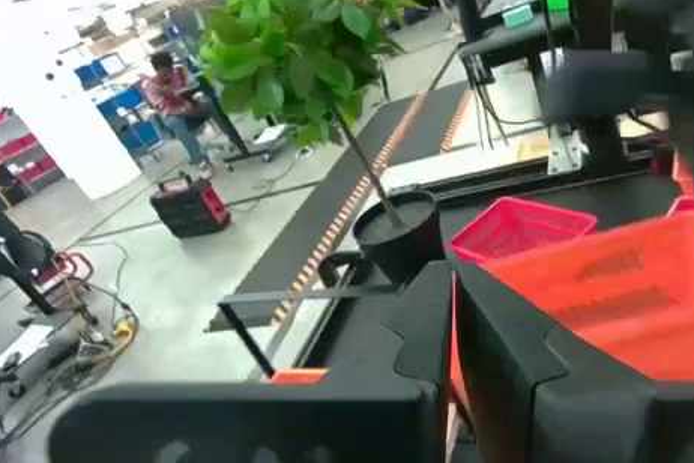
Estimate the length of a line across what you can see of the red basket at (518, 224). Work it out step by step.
True span ≈ 14.9 cm
Edge pixels: (451, 240), (566, 210)
Span in the image = √((566 - 451)² + (240 - 210)²) = 119 px
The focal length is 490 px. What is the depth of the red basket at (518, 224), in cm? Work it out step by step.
Distance from the camera = focal length × true span / span in the image = 490 × 14.9 / 119 = 61.4 cm
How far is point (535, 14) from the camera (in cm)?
113.4
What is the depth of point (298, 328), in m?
0.695
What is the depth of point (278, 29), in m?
0.453
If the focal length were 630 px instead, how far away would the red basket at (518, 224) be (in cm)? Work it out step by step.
Distance from the camera = focal length × true span / span in the image = 630 × 14.9 / 119 = 78.9 cm
